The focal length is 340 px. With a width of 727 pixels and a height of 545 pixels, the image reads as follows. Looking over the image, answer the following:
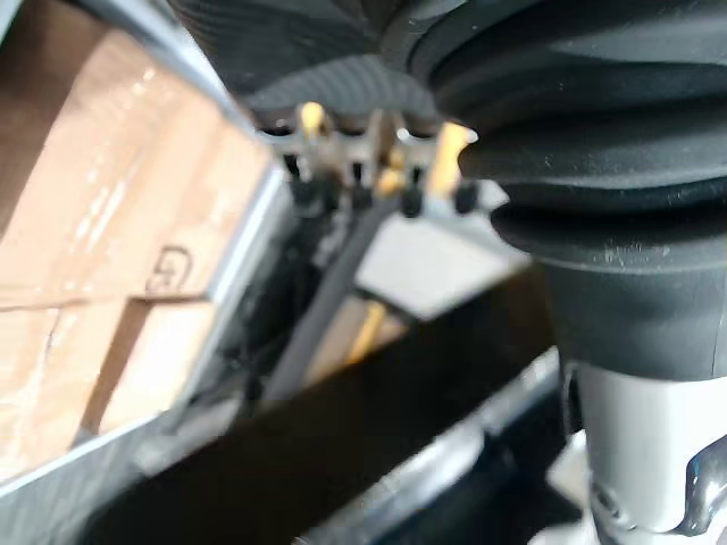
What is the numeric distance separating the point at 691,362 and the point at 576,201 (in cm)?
4.1

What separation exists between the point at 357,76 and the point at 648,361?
0.306ft

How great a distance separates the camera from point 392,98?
9.8cm

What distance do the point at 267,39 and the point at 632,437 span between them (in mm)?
123

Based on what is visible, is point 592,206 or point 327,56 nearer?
point 592,206

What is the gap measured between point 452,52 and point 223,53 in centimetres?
5.9

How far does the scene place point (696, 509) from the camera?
92 millimetres

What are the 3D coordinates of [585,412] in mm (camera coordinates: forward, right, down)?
(86, 52, 32)

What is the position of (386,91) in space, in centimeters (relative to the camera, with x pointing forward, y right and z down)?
(9.5, 0.3, -5.3)

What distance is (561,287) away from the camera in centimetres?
7.3

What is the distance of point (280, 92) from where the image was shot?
0.323 ft

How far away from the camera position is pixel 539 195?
0.067 meters

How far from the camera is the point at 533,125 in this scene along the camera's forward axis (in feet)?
0.189

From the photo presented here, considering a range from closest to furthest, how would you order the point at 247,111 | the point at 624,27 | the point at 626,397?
the point at 624,27, the point at 626,397, the point at 247,111

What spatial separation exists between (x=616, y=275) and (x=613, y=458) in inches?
2.19

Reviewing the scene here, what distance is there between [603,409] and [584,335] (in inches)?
0.78

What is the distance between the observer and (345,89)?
9.5 centimetres

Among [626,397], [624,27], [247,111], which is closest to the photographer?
[624,27]

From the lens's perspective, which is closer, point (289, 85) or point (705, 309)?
point (705, 309)

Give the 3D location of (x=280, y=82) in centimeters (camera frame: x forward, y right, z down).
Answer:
(9.5, -2.6, -5.5)

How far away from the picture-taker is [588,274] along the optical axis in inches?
2.65

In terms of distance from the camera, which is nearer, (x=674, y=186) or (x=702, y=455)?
(x=674, y=186)

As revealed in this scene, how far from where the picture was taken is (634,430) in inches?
3.02
